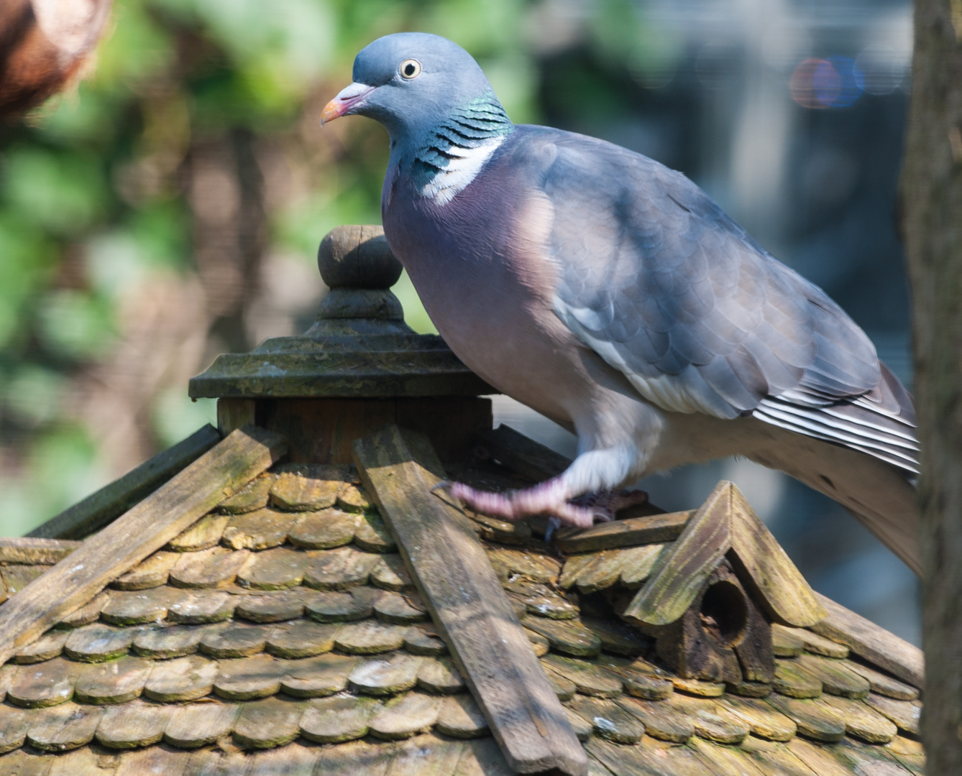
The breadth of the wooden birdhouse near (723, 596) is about 84 millimeters.
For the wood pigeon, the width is 196 millimeters.
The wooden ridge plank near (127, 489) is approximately 40 millimeters in width.
